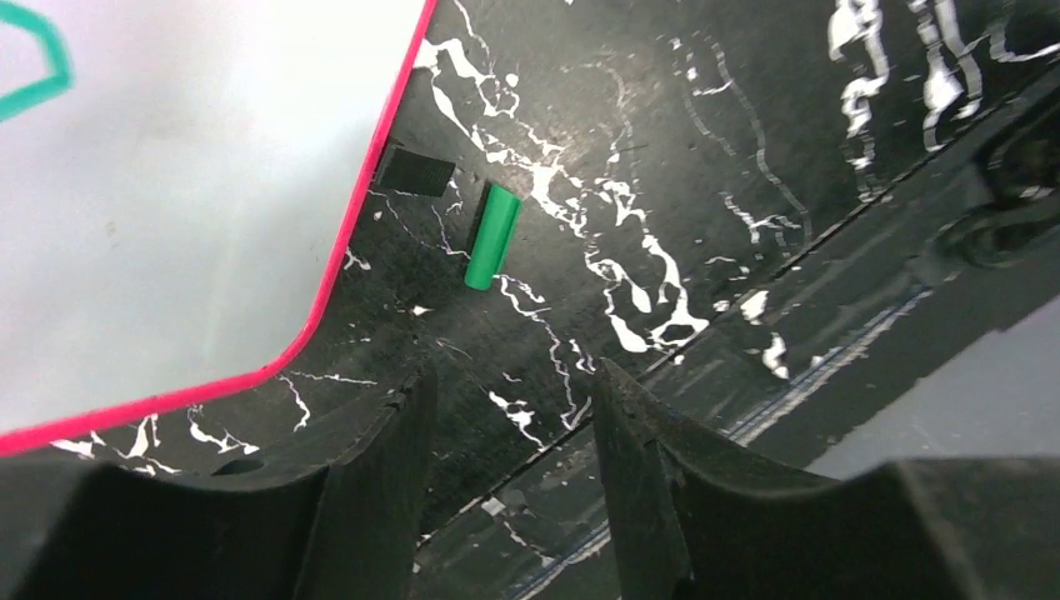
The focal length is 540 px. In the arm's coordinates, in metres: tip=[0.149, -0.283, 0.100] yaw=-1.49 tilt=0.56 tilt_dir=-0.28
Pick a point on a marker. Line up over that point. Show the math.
Marker: pixel (501, 203)
Spot straight below the gripper: (473, 286)
Offset right in the image ≈ 0.012 m
Offset up in the image ≈ 0.033 m
Image right, in the arm's axes = (cos(yaw), sin(yaw)) = (cos(-1.49), sin(-1.49)) = (0.081, -0.997)
Image up, in the arm's axes = (-sin(yaw), cos(yaw)) = (0.997, 0.081)
Move = offset right · image right + offset up · image up = 0.012 · (0.081, -0.997) + 0.033 · (0.997, 0.081) = (0.034, -0.009) m
Goal = tip + move = (0.149, -0.283) + (0.034, -0.009) = (0.183, -0.292) m
Distance to move = √(0.034² + (-0.009)²) = 0.035 m
Lined up to begin with (within 0.02 m)? 0.035 ≥ 0.02, so no
